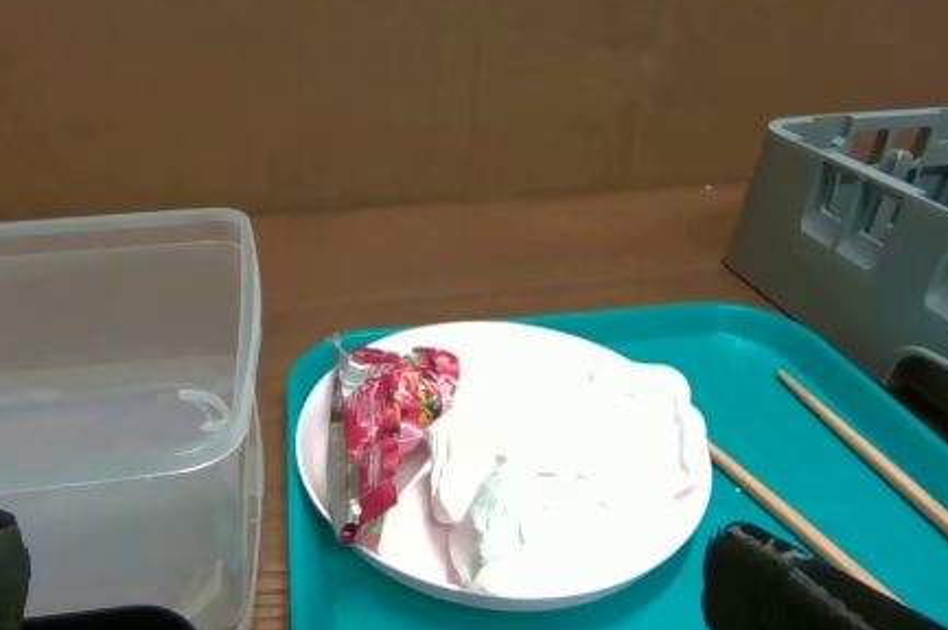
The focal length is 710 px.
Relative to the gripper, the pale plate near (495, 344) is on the right.
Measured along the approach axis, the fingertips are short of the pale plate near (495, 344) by 28 cm.
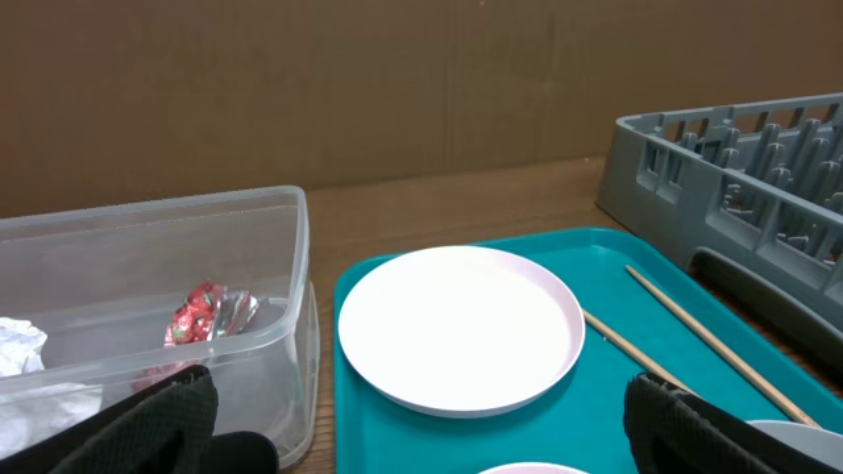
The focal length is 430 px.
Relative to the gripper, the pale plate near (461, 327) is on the right.
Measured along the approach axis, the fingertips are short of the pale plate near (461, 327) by 20 cm.
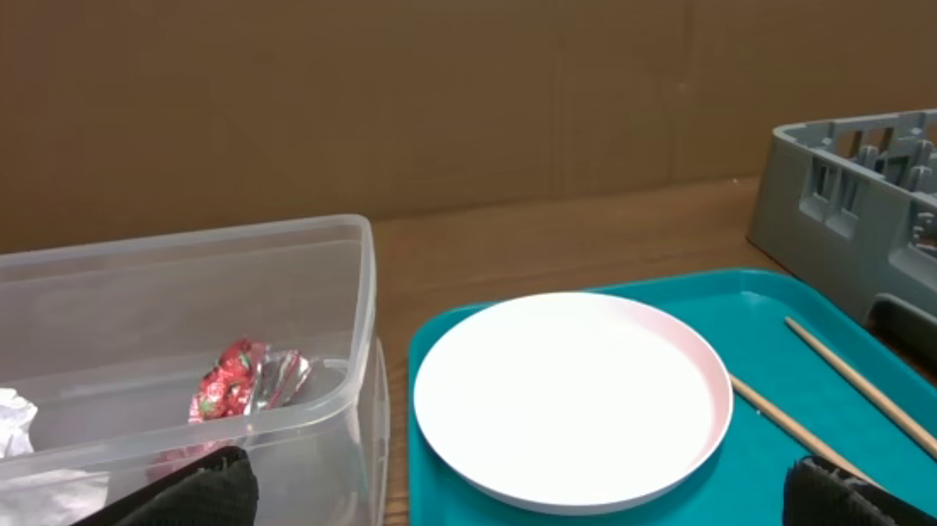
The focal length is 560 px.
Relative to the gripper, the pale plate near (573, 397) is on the right.
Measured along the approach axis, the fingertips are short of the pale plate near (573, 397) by 20 cm.
